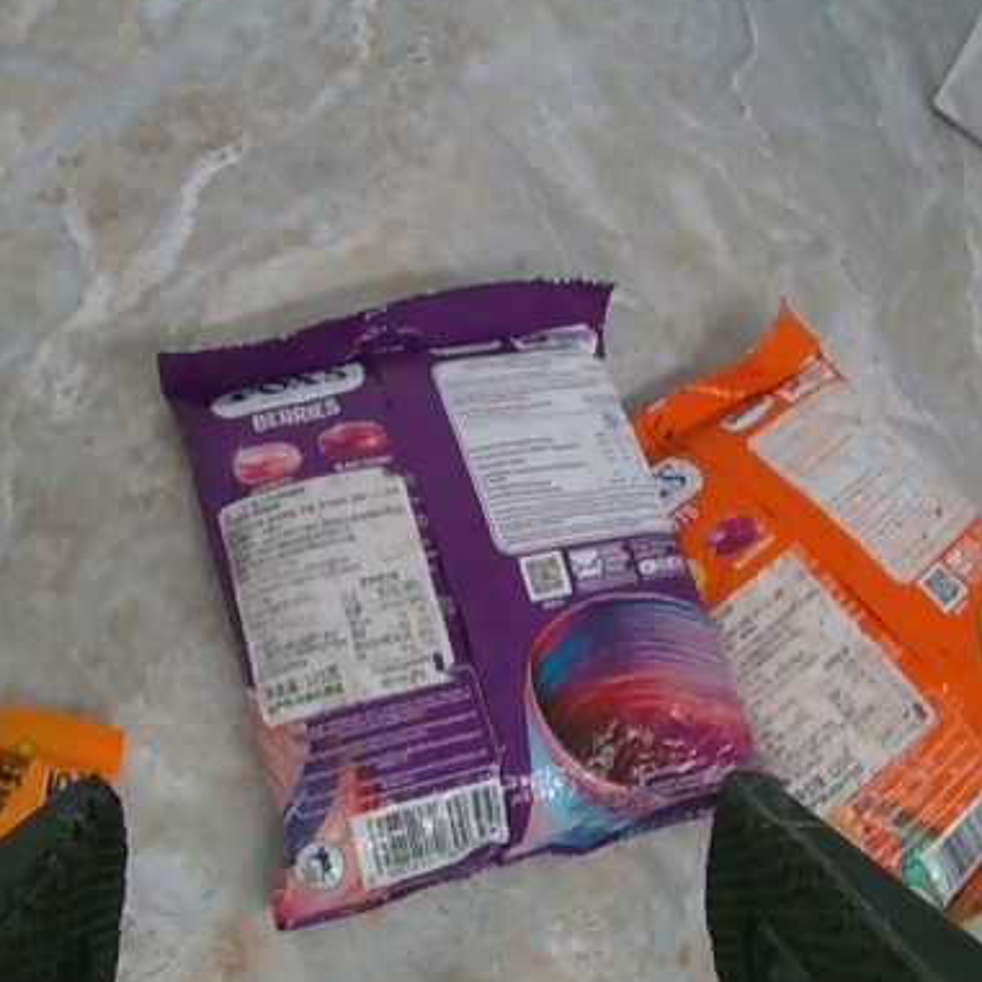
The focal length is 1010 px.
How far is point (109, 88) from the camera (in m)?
0.333
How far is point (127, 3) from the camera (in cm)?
35.0
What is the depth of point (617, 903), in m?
0.264
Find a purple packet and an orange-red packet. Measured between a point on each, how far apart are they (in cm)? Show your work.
Purple packet: at (491, 684), depth ≈ 24.4 cm
Orange-red packet: at (936, 702), depth ≈ 27.5 cm
Difference in the image plane ≈ 12.6 cm
Depth difference = 27.5 − 24.4 = 3.1 cm
Straight-line distance = √(difference in the image plane² + depth difference²) = √(12.6² + 3.1²) = 13.0 cm
